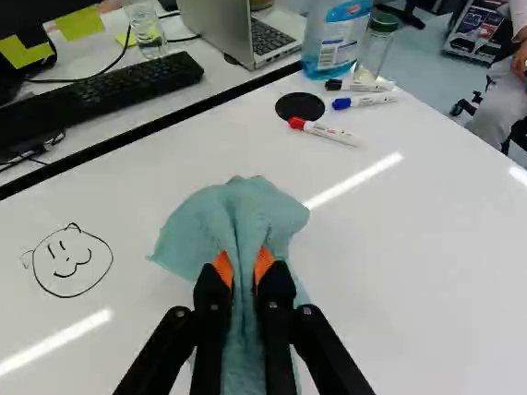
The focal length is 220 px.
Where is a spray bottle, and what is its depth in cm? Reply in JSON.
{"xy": [337, 33], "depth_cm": 37.5}
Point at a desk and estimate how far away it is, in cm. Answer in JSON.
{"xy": [429, 265], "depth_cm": 25.6}
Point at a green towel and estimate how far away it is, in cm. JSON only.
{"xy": [235, 209], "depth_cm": 18.2}
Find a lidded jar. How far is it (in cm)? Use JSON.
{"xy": [377, 45], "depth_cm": 37.3}
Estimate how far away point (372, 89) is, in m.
0.409
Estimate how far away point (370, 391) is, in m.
0.085
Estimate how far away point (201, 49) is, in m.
0.527
